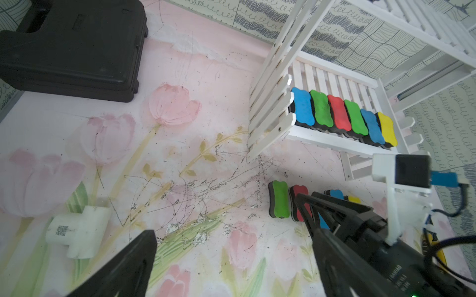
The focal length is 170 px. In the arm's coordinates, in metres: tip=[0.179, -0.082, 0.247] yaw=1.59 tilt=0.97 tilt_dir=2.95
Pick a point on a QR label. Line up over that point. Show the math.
QR label: pixel (62, 231)
Spot straight below the gripper: (195, 236)
Gap right in the image ≈ -0.176 m
Gap up in the image ≈ 0.006 m
Image right, in the arm's axes = (cos(yaw), sin(yaw)) = (cos(1.59), sin(1.59)) = (-0.019, 1.000)
Image up, in the arm's axes = (-sin(yaw), cos(yaw)) = (-1.000, -0.019)
Move = gap right × image right + gap up × image up = -0.176 × (-0.019, 1.000) + 0.006 × (-1.000, -0.019) = (-0.003, -0.176) m
Goal = tip + move = (0.179, -0.082) + (-0.003, -0.176) = (0.176, -0.258) m
Distance to move = √((-0.003)² + (-0.176)²) = 0.176 m
Already lined up (within 0.02 m)? 0.176 ≥ 0.02, so no
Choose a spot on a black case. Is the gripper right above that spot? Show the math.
Black case: pixel (72, 49)
Spot straight below the gripper: (195, 236)
Gap right in the image ≈ -0.245 m
Gap up in the image ≈ 0.271 m
Image right, in the arm's axes = (cos(yaw), sin(yaw)) = (cos(1.59), sin(1.59)) = (-0.019, 1.000)
Image up, in the arm's axes = (-sin(yaw), cos(yaw)) = (-1.000, -0.019)
Move = gap right × image right + gap up × image up = -0.245 × (-0.019, 1.000) + 0.271 × (-1.000, -0.019) = (-0.266, -0.250) m
Goal = tip + move = (0.179, -0.082) + (-0.266, -0.250) = (-0.087, -0.332) m
Distance to move = √((-0.266)² + (-0.250)²) = 0.365 m
Lined up (within 0.02 m)? 0.365 ≥ 0.02, so no
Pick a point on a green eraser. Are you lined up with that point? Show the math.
Green eraser: pixel (279, 199)
Spot straight below the gripper: (195, 236)
Gap right in the image ≈ 0.162 m
Gap up in the image ≈ 0.065 m
Image right, in the arm's axes = (cos(yaw), sin(yaw)) = (cos(1.59), sin(1.59)) = (-0.019, 1.000)
Image up, in the arm's axes = (-sin(yaw), cos(yaw)) = (-1.000, -0.019)
Move = gap right × image right + gap up × image up = 0.162 × (-0.019, 1.000) + 0.065 × (-1.000, -0.019) = (-0.068, 0.161) m
Goal = tip + move = (0.179, -0.082) + (-0.068, 0.161) = (0.111, 0.079) m
Distance to move = √((-0.068)² + 0.161²) = 0.175 m
Lined up (within 0.02 m)? 0.175 ≥ 0.02, so no
